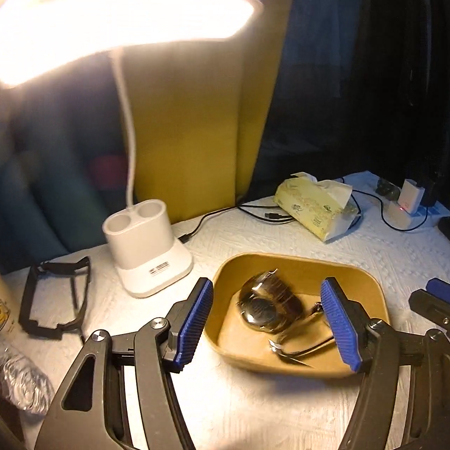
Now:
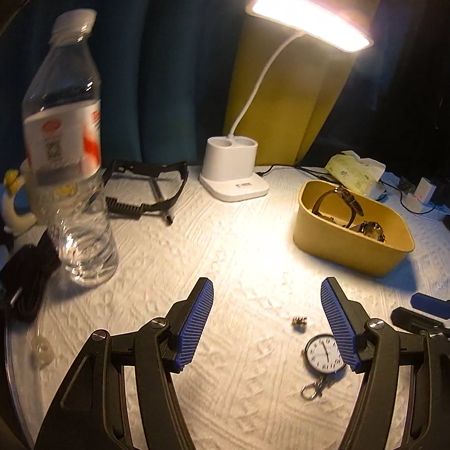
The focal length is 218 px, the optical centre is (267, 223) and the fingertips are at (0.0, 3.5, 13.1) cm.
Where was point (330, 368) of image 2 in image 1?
out of view
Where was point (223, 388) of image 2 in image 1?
out of view
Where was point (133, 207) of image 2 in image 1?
[51, 329]
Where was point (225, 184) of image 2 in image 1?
[137, 273]
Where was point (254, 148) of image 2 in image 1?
[162, 215]
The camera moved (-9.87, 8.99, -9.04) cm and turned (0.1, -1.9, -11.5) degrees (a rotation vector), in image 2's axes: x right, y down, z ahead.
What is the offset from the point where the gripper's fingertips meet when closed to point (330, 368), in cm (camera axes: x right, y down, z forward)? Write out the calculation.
Match in image 1: out of view, so can't triangulate
Depth ≈ 14.1 cm
Right of the camera ≈ 5.0 cm
Down from the camera ≈ 11.6 cm
Offset = (right, down, depth) - fingertips = (5.0, 11.6, 14.1) - (0.0, 3.5, 13.1) = (5.0, 8.1, 1.0) cm
Between the fingers? no
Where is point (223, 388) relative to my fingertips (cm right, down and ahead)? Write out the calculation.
Match in image 1: out of view, so can't triangulate
Depth ≈ 11.9 cm
Right of the camera ≈ -3.1 cm
Down from the camera ≈ 11.7 cm
Offset = (right, down, depth) - fingertips = (-3.1, 11.7, 11.9) - (0.0, 3.5, 13.1) = (-3.1, 8.2, -1.2) cm
Between the fingers? no
